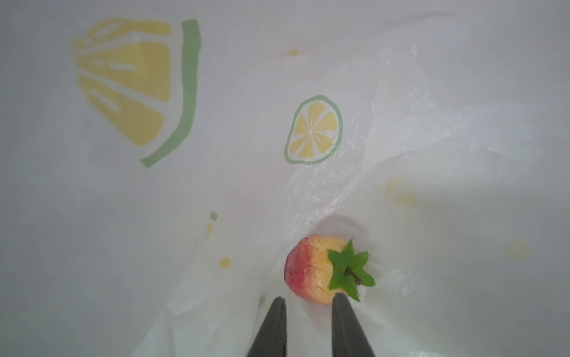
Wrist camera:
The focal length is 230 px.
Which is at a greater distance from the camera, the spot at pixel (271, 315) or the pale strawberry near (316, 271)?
pale strawberry near (316, 271)
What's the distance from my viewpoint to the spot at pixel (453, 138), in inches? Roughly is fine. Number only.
7
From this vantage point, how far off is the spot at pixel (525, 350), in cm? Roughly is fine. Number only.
12
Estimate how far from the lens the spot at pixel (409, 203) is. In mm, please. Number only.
185
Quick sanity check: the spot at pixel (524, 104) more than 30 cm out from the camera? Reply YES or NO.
NO
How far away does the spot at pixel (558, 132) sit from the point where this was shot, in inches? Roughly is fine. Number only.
6
